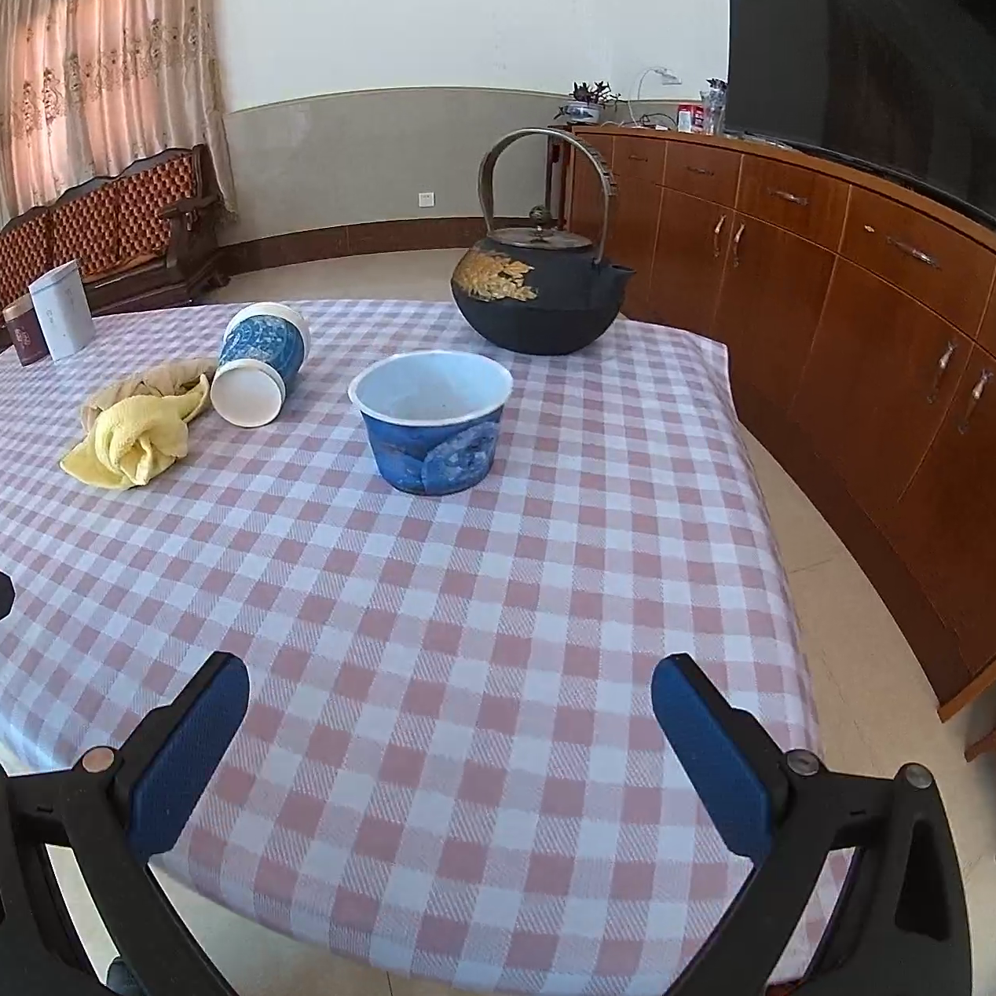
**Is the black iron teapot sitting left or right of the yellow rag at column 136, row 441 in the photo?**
Right

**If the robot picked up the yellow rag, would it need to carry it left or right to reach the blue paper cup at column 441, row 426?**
Right

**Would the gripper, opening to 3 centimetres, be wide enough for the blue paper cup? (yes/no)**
No

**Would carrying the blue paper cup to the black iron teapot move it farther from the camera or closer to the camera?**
Farther

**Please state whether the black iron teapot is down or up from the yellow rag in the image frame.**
Up

